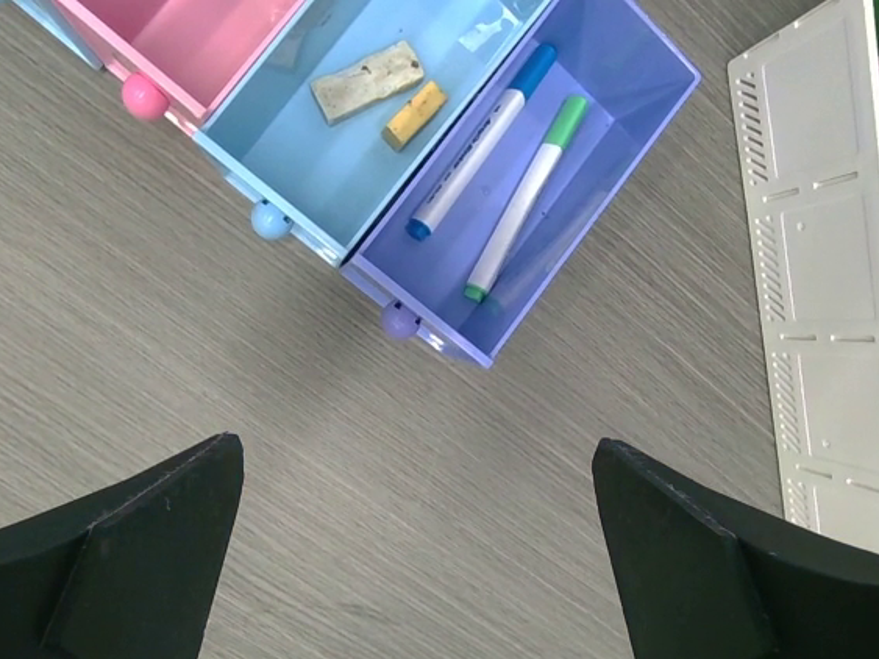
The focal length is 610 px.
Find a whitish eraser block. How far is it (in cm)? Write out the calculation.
Location: (389, 71)
Edges: (318, 105), (417, 59)
Span in pixels = √((417 − 318)² + (105 − 59)²) = 109 px
Physical span ≈ 5.5 cm
Depth = focal length × physical span / span in pixels = 610 × 5.5 / 109 = 30.8 cm
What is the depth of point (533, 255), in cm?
30.7
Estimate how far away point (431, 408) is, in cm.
33.8
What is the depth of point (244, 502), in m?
0.32
